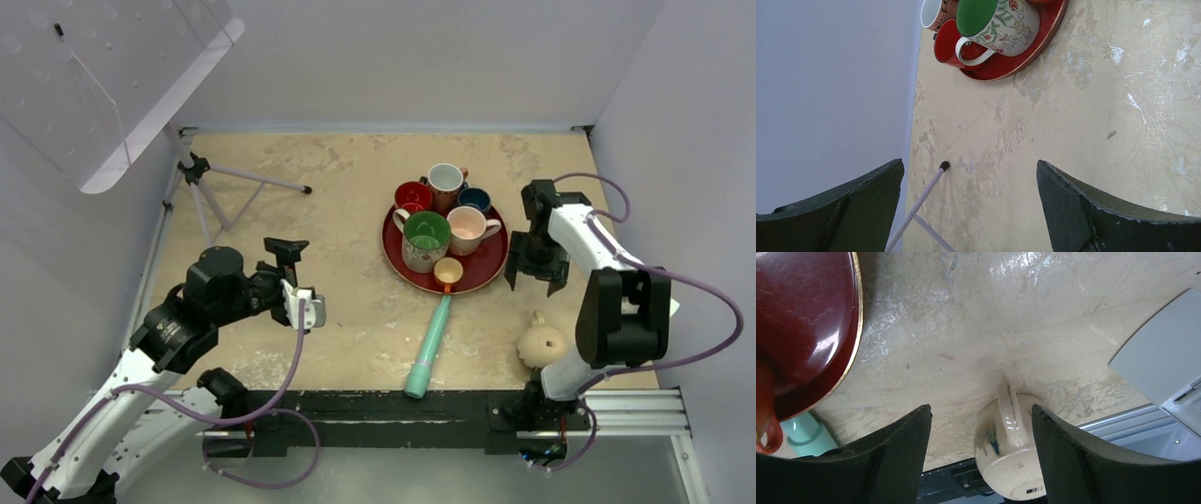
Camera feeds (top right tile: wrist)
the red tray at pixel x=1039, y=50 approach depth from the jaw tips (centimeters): 26.4
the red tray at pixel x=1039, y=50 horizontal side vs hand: right
